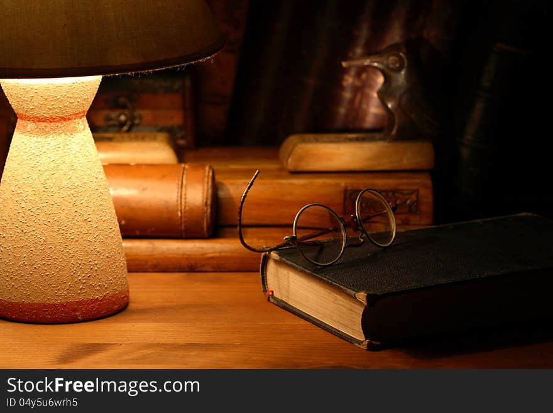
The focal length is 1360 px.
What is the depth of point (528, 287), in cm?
99.1
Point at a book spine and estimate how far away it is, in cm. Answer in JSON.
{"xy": [322, 190], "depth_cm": 112.6}
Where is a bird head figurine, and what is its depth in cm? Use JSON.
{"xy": [403, 93], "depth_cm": 116.0}
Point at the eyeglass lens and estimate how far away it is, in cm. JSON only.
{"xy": [319, 234], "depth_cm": 102.0}
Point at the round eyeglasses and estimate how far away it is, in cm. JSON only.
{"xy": [332, 228], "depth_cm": 103.2}
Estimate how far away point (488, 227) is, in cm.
108.4
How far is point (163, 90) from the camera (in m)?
1.24
